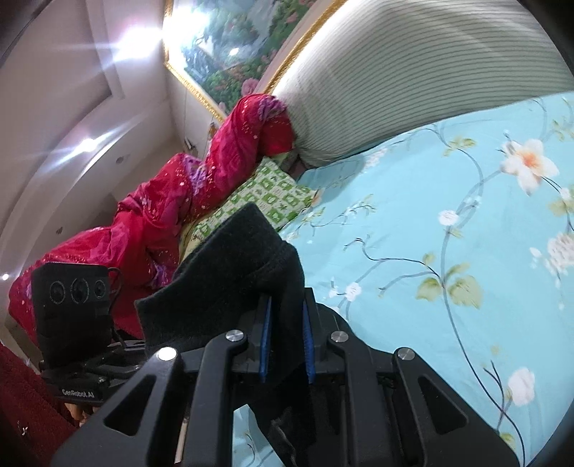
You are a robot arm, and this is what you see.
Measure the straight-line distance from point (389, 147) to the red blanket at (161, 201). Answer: 68.0 cm
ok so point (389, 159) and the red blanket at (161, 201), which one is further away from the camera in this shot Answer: The red blanket at (161, 201)
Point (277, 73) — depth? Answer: 80.1 cm
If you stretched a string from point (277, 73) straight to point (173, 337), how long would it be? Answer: 104.7 cm
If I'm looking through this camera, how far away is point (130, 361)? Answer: 14.5 cm
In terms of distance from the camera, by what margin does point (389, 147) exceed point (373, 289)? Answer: 19.7 cm
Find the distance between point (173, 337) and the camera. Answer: 11.8 cm
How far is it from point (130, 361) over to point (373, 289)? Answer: 29.4 cm
